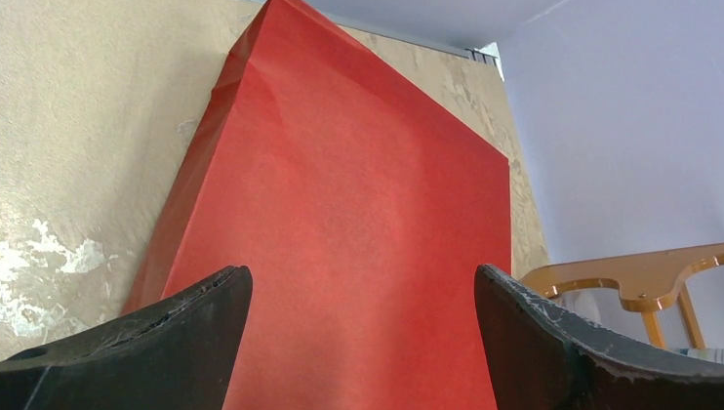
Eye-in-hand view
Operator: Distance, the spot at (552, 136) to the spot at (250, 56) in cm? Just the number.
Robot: 49.4
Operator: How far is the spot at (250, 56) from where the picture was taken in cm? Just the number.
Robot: 22.5
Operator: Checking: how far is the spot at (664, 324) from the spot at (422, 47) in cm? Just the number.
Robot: 40.5
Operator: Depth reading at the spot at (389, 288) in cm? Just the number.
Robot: 24.2
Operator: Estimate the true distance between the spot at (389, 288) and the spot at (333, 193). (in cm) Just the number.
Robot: 6.4
